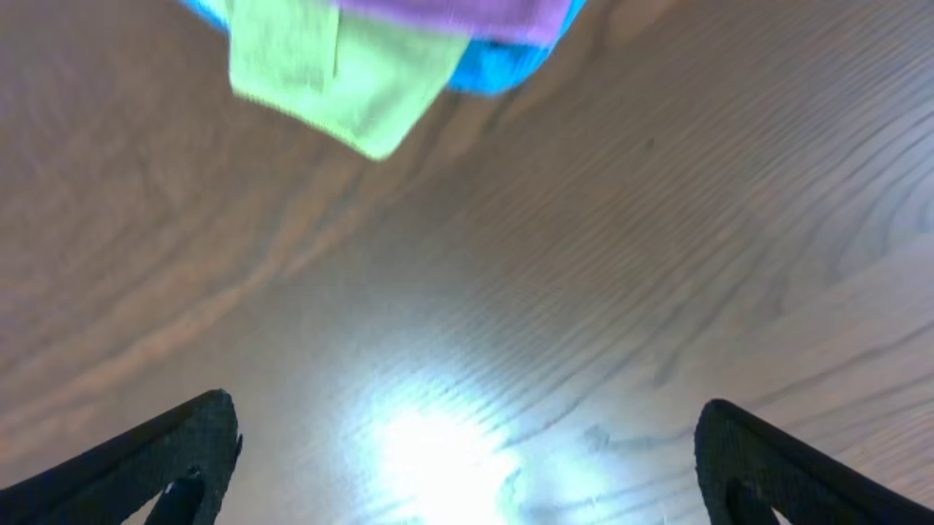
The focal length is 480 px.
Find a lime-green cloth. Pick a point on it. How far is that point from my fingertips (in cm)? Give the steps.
Where the fingertips would meet: pixel (461, 434), depth ≈ 9.5 cm
Lime-green cloth: pixel (394, 60), depth ≈ 23.1 cm
Forward = object depth - fingertip depth = 23.1 - 9.5 = 13.6 cm
Right of the fingertips ≈ -3.3 cm
Down from the fingertips ≈ -13.3 cm
Total distance = sqrt(forward^2 + right^2 + down^2) = sqrt(13.6^2 + (-3.3)^2 + (-13.3)^2) = 19.3 cm
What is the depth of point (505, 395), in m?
0.286
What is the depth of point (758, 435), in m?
0.077
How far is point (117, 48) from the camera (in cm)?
25.7
